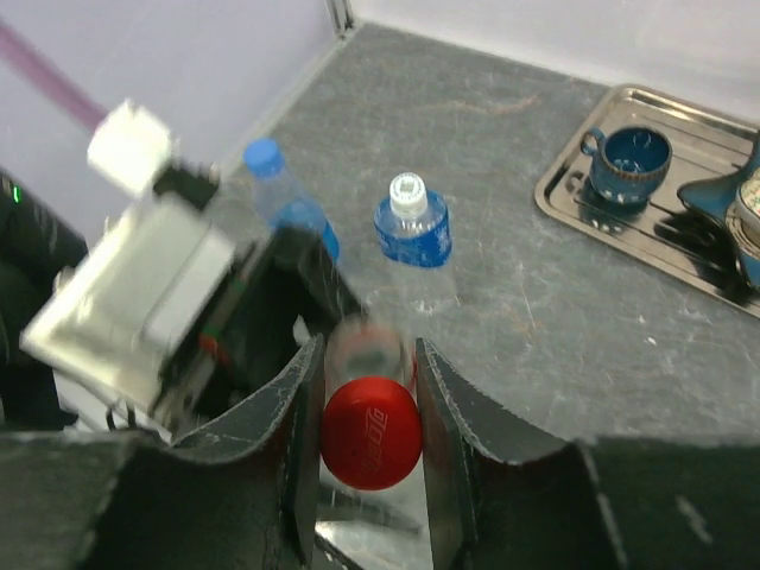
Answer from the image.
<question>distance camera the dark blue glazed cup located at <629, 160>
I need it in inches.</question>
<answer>22.2 inches.</answer>
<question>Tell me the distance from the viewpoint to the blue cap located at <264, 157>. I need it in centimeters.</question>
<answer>40.4 centimeters.</answer>
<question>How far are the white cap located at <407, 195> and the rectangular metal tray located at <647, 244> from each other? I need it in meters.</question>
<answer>0.343 meters.</answer>
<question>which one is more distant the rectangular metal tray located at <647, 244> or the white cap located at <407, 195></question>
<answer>The rectangular metal tray.</answer>
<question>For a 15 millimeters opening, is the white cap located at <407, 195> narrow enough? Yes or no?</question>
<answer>No.</answer>
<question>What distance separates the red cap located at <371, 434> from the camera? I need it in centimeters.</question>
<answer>12.3 centimeters.</answer>
